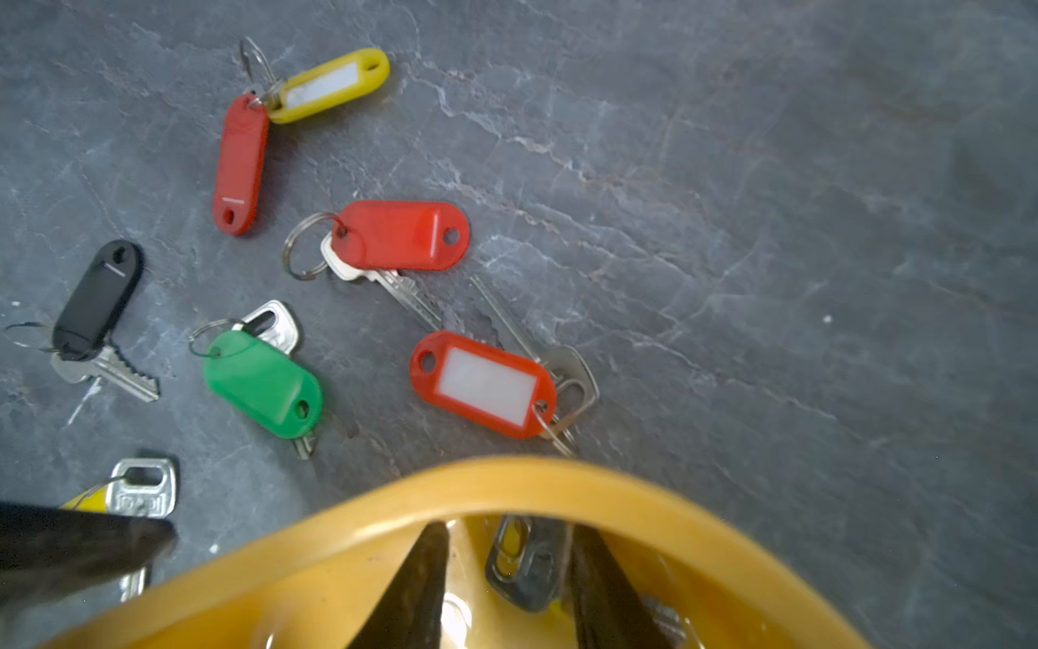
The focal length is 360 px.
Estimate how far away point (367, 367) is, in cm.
12.4
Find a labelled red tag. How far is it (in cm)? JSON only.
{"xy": [246, 123], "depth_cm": 13.3}
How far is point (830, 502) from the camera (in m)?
0.095
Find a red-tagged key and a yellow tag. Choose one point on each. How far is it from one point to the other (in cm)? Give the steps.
Red-tagged key: at (473, 379), depth ≈ 11.5 cm
Yellow tag: at (347, 77), depth ≈ 13.1 cm
Difference across the image ≈ 11.0 cm
Depth difference = 13.1 − 11.5 = 1.6 cm
Straight-line distance = √(difference across the image² + depth difference²) = √(11.0² + 1.6²) = 11.1 cm
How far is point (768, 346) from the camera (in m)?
0.102
